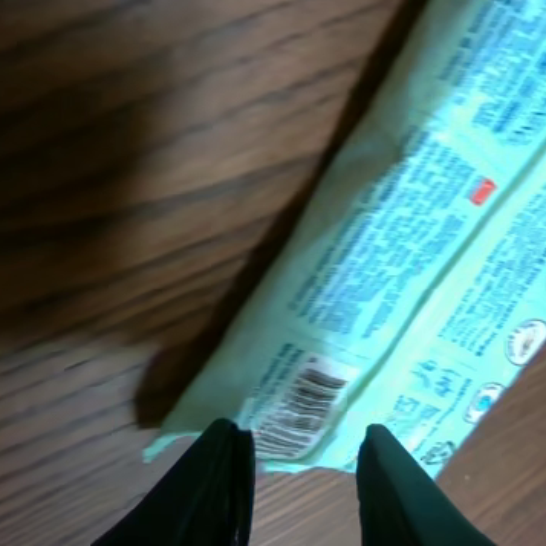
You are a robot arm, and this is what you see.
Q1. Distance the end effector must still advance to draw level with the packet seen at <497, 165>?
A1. 0.023 metres.

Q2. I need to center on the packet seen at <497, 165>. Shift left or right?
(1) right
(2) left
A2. 1

